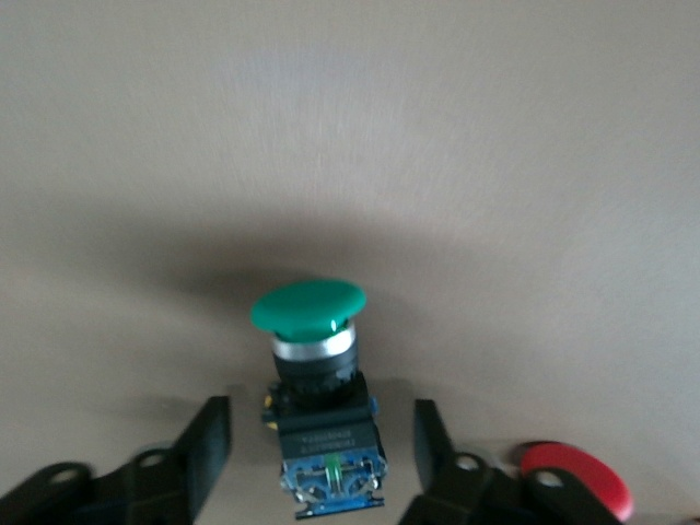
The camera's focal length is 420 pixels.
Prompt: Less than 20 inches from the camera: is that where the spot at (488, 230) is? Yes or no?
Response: Yes

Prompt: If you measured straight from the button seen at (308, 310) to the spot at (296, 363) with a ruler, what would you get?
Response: Around 0.7 inches

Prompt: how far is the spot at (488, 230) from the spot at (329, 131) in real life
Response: Around 2.8 inches

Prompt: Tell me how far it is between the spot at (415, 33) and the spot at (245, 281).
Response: Around 4.3 inches

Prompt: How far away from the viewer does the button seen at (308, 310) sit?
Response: Around 5.5 inches

